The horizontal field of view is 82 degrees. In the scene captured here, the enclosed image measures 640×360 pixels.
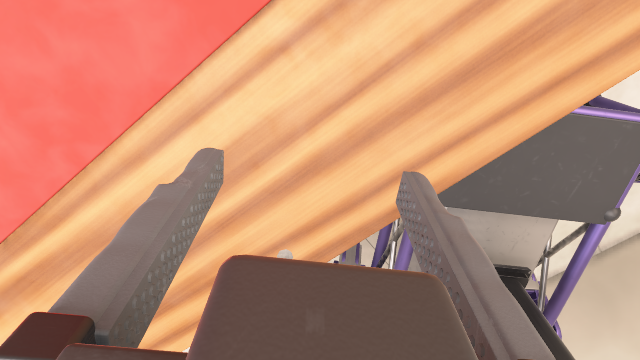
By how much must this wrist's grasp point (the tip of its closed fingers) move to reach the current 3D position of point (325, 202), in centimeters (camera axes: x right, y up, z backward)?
(0.9, -2.5, -21.1)

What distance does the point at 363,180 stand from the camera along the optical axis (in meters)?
0.369

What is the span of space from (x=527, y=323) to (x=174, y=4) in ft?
1.034

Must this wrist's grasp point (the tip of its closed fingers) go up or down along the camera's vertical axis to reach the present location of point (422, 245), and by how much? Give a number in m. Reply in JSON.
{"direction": "down", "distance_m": 0.025}

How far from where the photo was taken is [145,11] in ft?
0.964

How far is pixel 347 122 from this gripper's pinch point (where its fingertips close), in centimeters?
18.3

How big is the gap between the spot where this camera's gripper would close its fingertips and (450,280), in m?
0.081

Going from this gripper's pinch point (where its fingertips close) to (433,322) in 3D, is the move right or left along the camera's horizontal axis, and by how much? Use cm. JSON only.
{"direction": "right", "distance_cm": 1.7}

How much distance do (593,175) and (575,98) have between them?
28.3 centimetres

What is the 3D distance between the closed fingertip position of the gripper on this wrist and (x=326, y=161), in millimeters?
192

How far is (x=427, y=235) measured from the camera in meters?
0.128

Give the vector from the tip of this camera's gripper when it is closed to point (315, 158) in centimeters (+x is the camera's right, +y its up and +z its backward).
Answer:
(-0.1, 1.9, -18.9)

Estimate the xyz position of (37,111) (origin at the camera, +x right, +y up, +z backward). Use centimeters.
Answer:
(-25.4, 6.2, -32.9)

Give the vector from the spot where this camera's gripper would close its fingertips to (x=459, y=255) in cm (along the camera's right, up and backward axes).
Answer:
(4.6, -2.4, 5.8)

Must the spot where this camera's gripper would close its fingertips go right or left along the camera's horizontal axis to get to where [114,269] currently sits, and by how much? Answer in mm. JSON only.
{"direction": "left", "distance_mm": 46}

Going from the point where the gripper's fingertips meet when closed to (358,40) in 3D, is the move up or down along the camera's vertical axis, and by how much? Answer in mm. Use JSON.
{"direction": "up", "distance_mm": 117}

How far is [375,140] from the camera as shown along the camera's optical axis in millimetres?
350

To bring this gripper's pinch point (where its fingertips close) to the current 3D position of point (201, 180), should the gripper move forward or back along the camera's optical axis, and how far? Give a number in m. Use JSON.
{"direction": "back", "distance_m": 0.035}

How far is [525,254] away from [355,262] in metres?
0.336

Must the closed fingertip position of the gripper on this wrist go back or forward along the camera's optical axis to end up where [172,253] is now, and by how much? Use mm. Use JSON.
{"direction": "back", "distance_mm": 64}
